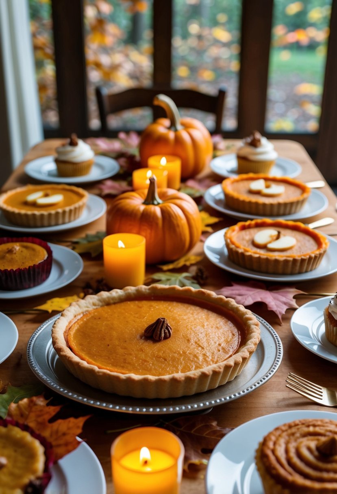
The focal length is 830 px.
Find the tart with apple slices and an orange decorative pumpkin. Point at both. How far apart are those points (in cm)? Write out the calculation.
Tart with apple slices: at (275, 246), depth ≈ 132.4 cm
Orange decorative pumpkin: at (157, 220), depth ≈ 135.0 cm
Gap in the image plane ≈ 19.1 cm
Depth gap = 135.0 − 132.4 = 2.6 cm
Straight-line distance = √(gap in the image plane² + depth gap²) = √(19.1² + 2.6²) = 19.3 cm
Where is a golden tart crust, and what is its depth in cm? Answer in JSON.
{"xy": [153, 356], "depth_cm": 103.8}
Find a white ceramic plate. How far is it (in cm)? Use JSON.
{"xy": [305, 211], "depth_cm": 154.3}
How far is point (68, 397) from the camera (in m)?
1.003
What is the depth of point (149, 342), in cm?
105.8
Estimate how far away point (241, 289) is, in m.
1.241
